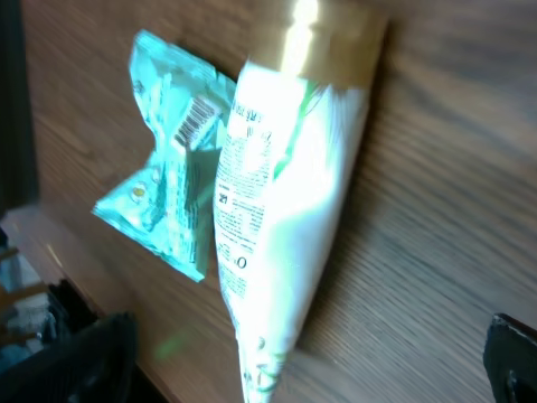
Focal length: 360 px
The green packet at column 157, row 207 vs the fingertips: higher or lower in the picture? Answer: higher
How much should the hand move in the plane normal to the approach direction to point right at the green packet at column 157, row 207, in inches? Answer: left: 3.6 / down: 0.9
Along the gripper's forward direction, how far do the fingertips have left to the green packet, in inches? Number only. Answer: 4.8
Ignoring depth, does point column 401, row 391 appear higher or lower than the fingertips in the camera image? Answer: lower
